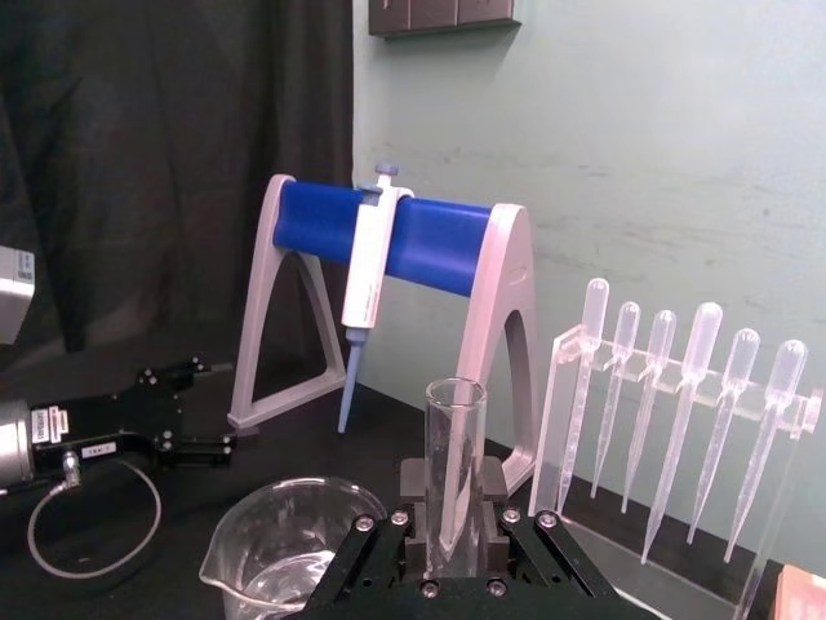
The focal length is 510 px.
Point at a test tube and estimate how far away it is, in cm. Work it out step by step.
Pixel: (445, 481)
Edges: (426, 477), (480, 478)
Apparent size = √((480 - 426)² + (478 - 477)²) = 54 px
Actual size ≈ 1.5 cm
Distance = focal length · actual size / apparent size = 510 · 1.5 / 54 = 14.2 cm
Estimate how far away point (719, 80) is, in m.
0.599
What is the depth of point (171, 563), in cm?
39.6
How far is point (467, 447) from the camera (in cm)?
13.7
